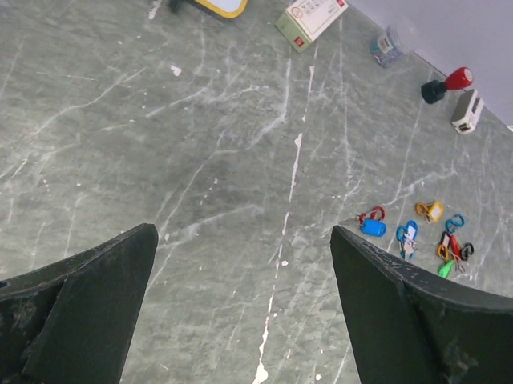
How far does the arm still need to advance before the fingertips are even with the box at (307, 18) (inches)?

~14.9 in

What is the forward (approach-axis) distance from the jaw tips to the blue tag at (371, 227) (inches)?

~6.8 in

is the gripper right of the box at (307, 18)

No

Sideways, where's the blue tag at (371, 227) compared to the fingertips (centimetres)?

16.2 cm to the right

